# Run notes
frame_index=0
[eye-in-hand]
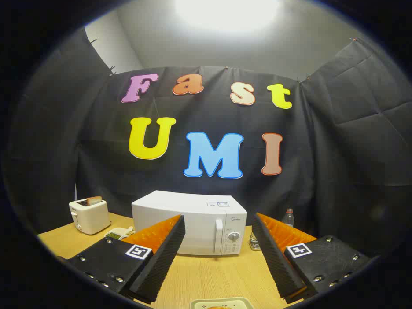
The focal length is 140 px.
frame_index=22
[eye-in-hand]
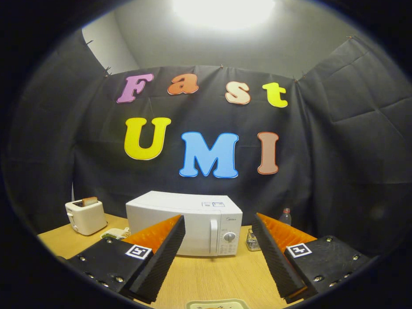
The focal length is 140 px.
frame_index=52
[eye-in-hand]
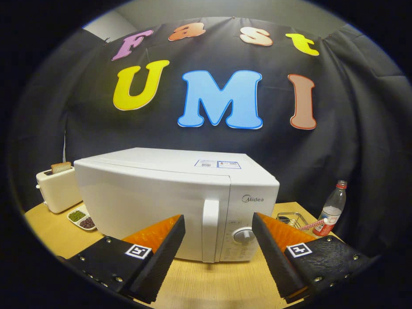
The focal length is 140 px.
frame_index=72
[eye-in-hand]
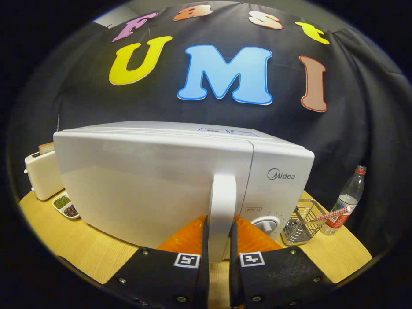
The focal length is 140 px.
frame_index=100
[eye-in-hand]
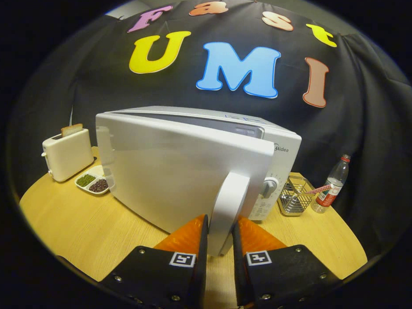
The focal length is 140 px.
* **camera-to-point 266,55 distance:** 42.8 cm.
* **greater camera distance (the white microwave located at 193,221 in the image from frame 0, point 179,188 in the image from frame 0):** Point 179,188 in the image from frame 0.
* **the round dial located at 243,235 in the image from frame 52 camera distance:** 17.8 cm.
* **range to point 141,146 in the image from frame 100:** 16.4 cm.
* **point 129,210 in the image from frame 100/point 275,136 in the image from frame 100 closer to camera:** Point 275,136 in the image from frame 100.
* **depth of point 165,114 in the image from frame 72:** 49.5 cm.
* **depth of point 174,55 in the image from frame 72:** 43.6 cm.
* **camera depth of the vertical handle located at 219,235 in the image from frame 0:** 39.8 cm.
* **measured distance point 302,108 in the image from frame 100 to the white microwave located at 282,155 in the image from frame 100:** 46.0 cm.
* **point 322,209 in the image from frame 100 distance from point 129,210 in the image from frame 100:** 52.6 cm.
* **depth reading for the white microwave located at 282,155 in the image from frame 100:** 20.1 cm.
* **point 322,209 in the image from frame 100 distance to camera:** 28.7 cm.
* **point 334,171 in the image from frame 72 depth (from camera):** 41.3 cm.
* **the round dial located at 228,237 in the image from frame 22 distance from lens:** 39.2 cm.
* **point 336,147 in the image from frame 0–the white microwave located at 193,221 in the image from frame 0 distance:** 83.2 cm.
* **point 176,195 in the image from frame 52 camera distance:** 17.6 cm.
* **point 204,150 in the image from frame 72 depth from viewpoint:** 11.4 cm.
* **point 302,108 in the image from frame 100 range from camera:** 48.0 cm.
